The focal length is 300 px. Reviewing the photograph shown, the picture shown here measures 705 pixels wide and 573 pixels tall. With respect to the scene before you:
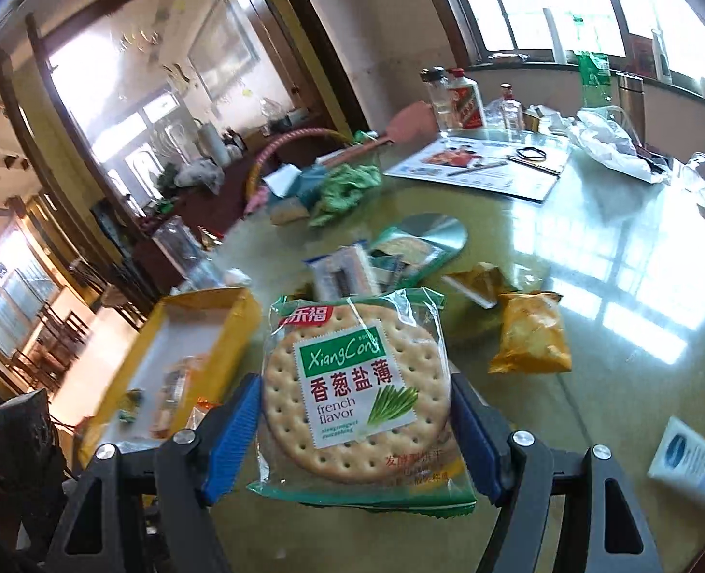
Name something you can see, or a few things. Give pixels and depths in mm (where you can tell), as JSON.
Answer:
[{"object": "white tube", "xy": [694, 461]}, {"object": "round glass table", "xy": [621, 282]}, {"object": "yellow chip bag", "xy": [532, 338], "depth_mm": 186}, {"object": "green cloth", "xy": [345, 186], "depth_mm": 490}, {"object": "yellow tray", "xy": [239, 322], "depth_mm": 321}]

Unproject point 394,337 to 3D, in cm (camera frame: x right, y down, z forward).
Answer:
(1.7, 2.0, 11.6)

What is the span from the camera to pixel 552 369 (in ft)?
0.58

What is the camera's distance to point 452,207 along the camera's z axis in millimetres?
395

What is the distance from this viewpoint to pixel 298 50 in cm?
128.2

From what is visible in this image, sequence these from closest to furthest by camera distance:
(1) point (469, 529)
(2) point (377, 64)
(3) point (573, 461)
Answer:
(3) point (573, 461)
(1) point (469, 529)
(2) point (377, 64)

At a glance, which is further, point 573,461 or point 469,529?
point 469,529

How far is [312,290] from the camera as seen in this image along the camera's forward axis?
0.30 metres

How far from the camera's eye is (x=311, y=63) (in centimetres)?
137.3

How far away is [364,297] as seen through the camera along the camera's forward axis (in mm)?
129

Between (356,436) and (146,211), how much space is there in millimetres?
1560

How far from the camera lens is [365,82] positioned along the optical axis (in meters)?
1.62

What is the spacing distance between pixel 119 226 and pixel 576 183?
1637 millimetres

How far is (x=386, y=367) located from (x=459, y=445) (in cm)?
4.0

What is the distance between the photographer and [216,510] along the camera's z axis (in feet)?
0.70

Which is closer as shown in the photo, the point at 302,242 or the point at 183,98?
the point at 302,242

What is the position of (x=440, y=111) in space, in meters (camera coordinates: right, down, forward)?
(0.227, -0.458, 0.653)

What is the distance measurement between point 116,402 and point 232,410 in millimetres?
427
